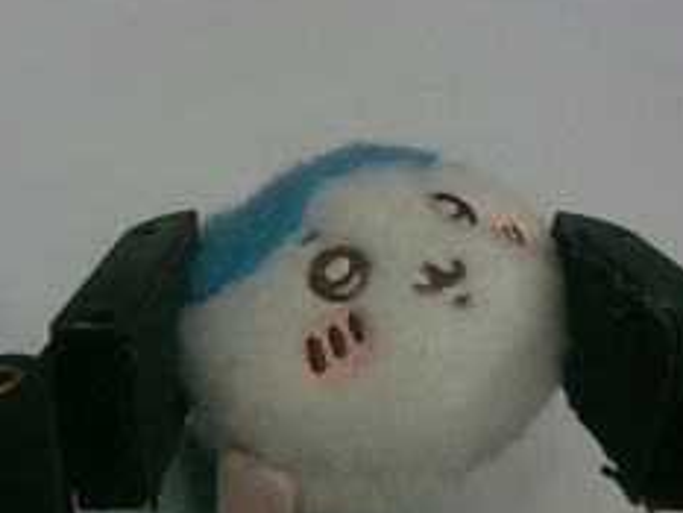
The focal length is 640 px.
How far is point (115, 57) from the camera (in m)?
0.205
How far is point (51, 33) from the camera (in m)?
0.208
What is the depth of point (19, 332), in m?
0.147
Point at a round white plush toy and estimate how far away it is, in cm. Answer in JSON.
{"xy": [370, 323], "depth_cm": 7.2}
